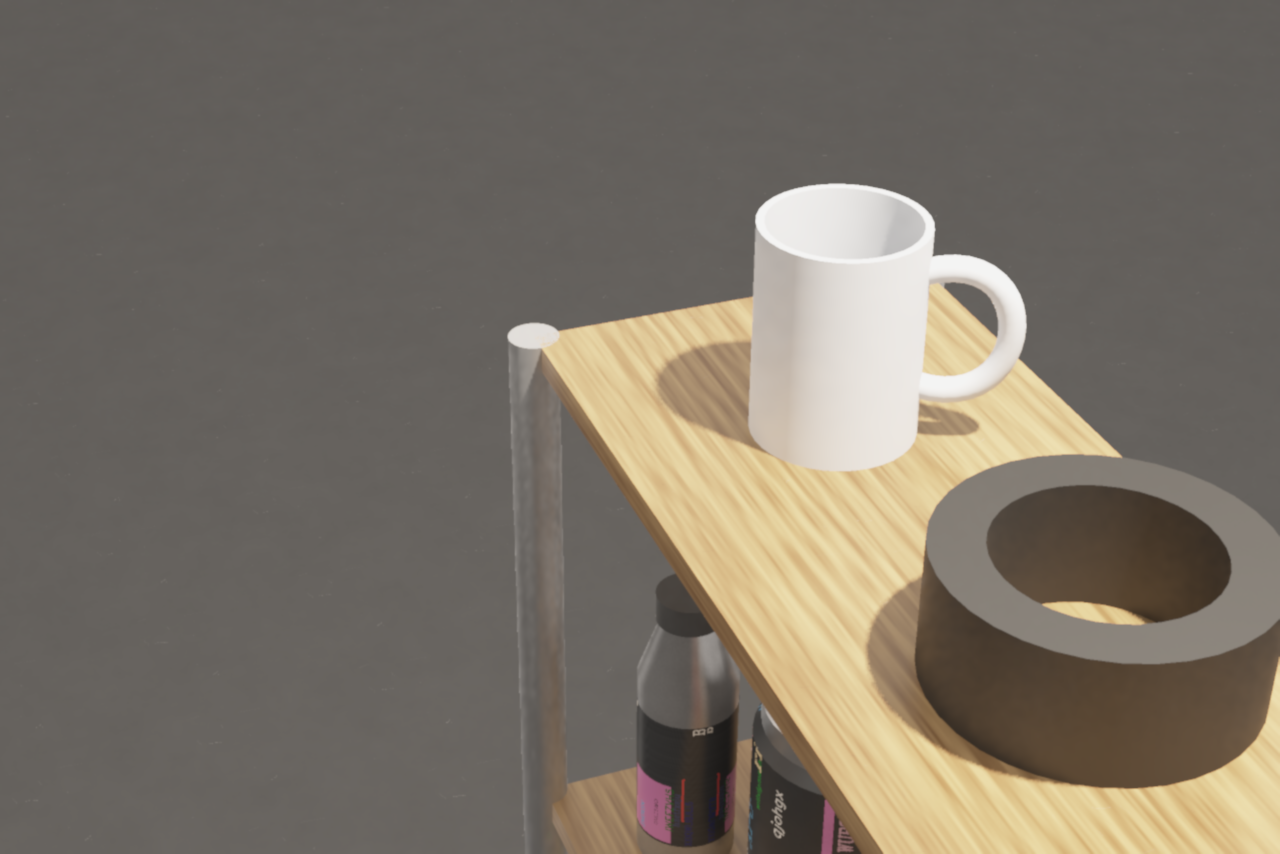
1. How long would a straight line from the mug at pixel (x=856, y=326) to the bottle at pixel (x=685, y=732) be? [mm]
240 mm
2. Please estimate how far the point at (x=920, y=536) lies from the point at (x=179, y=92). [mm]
2456 mm
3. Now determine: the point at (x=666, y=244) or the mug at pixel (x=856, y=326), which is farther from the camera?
The point at (x=666, y=244)
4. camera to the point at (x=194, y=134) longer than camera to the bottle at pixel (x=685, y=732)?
Yes
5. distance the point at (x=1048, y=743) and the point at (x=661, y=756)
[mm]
317 mm
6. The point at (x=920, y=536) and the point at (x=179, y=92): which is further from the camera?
The point at (x=179, y=92)
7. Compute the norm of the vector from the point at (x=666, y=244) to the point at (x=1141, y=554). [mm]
1945 mm
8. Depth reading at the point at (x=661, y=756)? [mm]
927 mm
